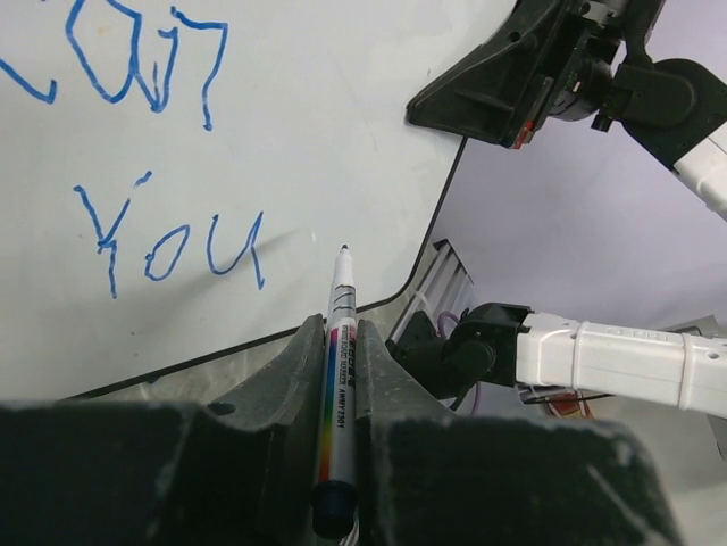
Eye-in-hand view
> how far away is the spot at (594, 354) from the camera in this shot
38.1 centimeters
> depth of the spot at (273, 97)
20.1 centimeters
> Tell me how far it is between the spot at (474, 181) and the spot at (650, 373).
38.9 centimeters
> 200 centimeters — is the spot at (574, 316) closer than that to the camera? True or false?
true
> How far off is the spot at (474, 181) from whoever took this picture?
67.4 centimeters
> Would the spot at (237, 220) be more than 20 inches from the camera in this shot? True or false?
false
